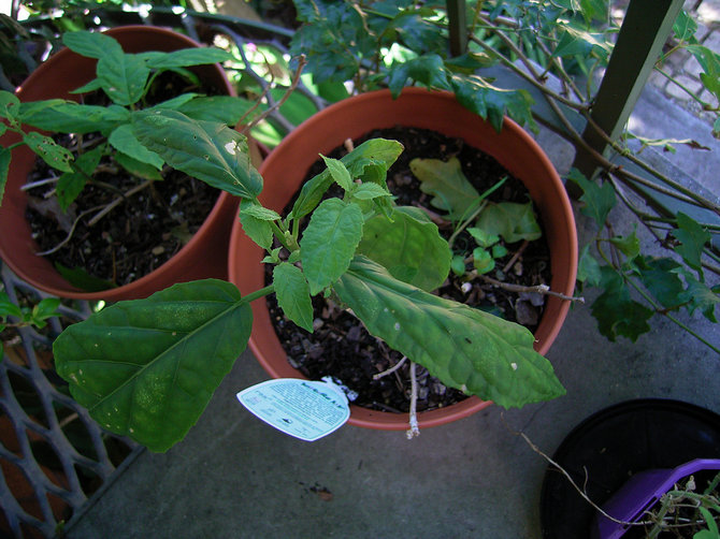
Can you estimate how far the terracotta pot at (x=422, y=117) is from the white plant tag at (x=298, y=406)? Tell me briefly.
About 10.1 inches, straight-line.
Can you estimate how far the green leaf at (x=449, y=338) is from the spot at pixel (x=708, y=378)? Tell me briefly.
About 13.3 inches, straight-line.
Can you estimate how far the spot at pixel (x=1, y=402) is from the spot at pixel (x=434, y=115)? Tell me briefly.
About 17.7 inches, straight-line.
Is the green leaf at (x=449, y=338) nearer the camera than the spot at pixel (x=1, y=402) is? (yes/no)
Yes.
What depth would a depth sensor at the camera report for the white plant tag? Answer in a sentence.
I'd estimate 19.4 inches.
